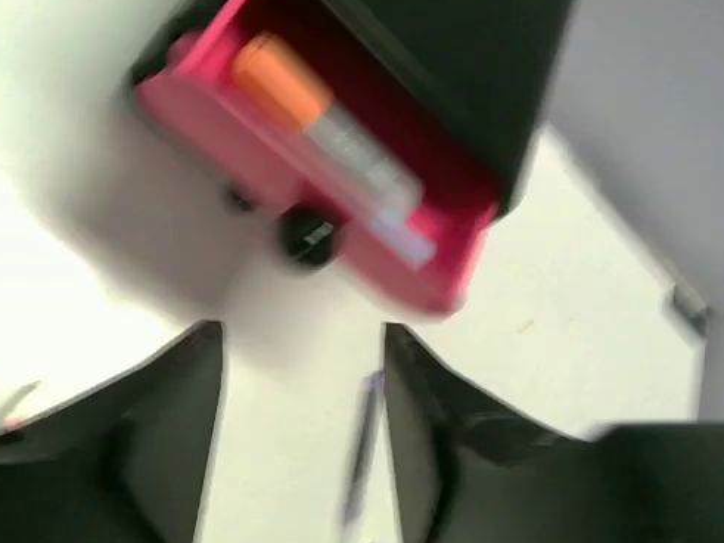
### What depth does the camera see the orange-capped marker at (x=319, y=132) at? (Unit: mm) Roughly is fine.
Around 273 mm.

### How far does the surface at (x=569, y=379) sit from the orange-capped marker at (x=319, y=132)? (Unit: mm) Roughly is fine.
It comes to 479 mm.

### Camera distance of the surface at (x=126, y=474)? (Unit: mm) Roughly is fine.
75 mm.

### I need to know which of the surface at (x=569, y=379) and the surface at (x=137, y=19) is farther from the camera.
Probably the surface at (x=569, y=379).

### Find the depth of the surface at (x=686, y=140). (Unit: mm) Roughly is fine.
654 mm or so.

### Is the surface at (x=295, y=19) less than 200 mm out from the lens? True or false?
False

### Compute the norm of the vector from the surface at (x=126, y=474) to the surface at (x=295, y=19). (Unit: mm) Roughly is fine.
Straight line: 232 mm.

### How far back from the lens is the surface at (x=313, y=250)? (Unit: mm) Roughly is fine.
251 mm or so.

